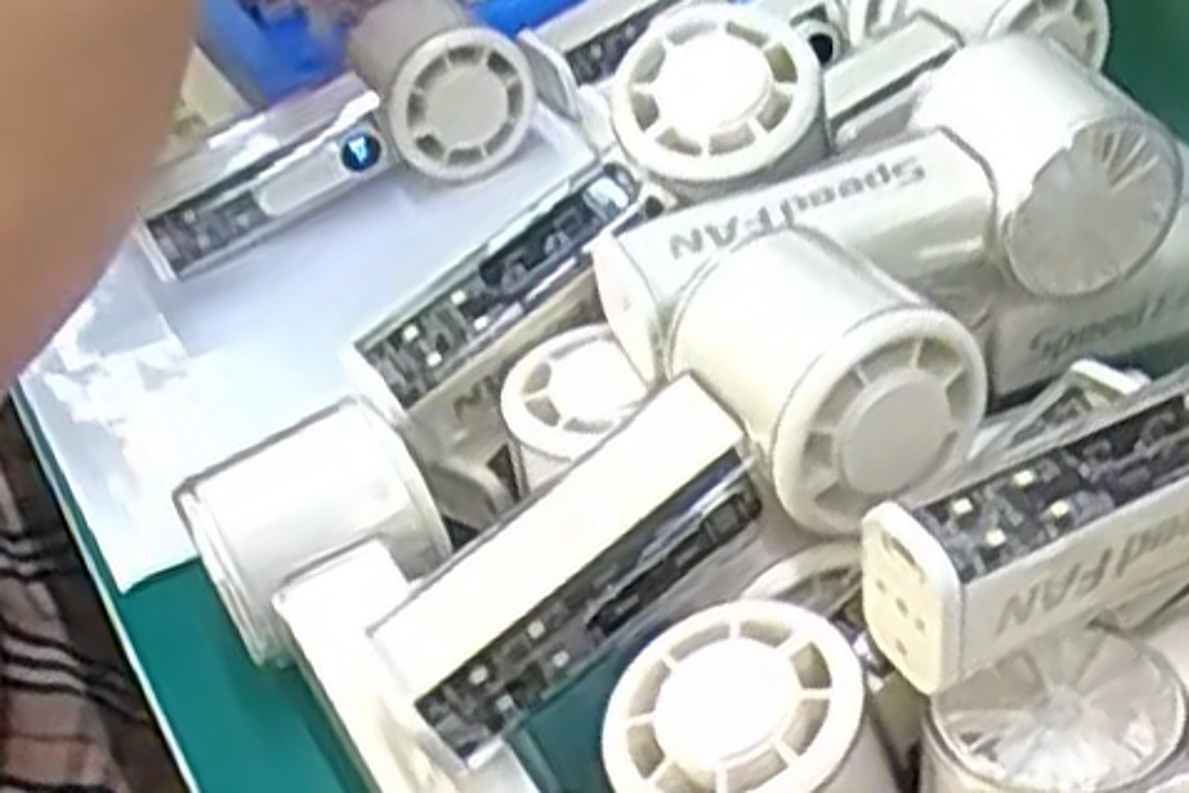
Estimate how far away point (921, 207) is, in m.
0.425
